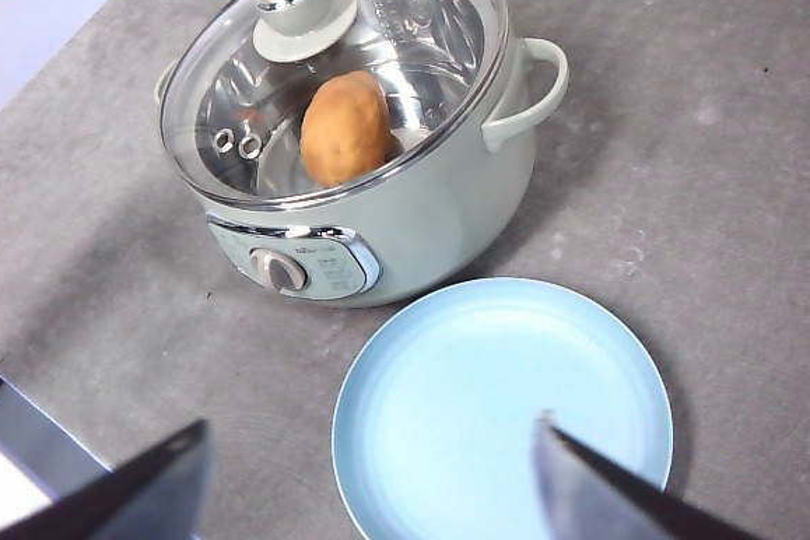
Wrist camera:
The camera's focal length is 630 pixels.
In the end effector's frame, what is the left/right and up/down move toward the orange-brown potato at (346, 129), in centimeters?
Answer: 1.8 cm to the left and 3.4 cm up
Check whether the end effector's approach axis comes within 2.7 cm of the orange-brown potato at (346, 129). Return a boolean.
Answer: false
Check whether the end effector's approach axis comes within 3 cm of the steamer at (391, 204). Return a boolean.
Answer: true
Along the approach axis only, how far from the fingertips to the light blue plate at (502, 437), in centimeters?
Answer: 22.2 cm
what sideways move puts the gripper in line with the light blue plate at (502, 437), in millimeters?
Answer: 81 mm to the right
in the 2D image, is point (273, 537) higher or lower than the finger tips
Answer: lower
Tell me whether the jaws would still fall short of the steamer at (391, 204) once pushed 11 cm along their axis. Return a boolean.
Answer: true
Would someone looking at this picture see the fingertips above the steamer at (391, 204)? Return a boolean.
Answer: false
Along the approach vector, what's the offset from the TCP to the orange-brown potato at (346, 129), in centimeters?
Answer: 33.1 cm
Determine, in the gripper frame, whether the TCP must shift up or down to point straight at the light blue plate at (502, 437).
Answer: down
